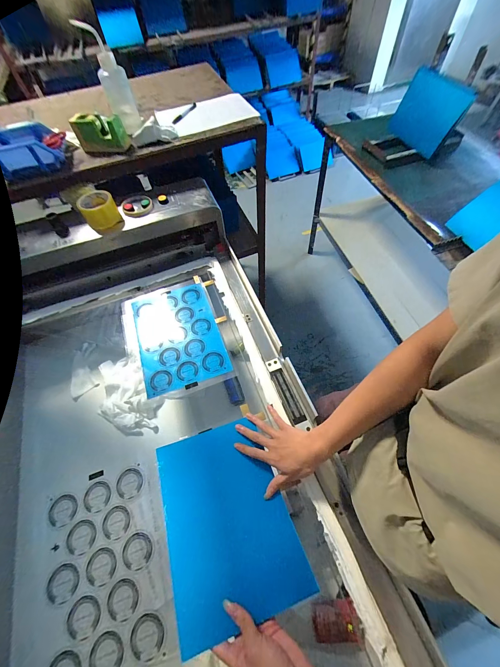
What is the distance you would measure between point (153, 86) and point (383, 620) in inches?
56.92

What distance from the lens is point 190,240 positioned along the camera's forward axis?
0.85m

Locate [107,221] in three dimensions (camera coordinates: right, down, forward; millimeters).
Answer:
(-387, -303, 737)

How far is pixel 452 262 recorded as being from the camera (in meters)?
0.89

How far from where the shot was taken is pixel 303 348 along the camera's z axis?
5.323 feet

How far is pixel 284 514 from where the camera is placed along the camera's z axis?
492mm

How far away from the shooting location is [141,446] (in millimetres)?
748

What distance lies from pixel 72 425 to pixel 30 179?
0.67m

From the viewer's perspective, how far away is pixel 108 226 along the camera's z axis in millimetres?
742

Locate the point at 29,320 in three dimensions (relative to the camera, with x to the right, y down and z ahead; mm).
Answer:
(-607, -35, 748)

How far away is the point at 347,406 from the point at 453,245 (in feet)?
2.71

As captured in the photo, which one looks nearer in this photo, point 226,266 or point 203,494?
point 203,494

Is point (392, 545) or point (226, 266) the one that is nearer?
point (392, 545)

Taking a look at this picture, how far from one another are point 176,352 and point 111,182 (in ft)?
1.71

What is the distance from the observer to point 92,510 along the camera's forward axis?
1.711 ft

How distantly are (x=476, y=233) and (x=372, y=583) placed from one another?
1.06m

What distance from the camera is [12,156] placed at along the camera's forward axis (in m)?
0.67

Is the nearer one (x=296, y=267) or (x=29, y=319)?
(x=29, y=319)

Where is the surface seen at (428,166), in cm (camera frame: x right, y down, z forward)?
(80.3, -75.4, 122.6)

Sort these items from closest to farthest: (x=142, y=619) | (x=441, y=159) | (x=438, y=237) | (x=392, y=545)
(x=392, y=545)
(x=142, y=619)
(x=438, y=237)
(x=441, y=159)

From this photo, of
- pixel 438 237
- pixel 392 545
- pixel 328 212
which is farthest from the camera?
pixel 328 212

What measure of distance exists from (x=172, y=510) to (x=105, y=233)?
0.69 m

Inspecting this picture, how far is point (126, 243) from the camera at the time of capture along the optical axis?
77.8 cm
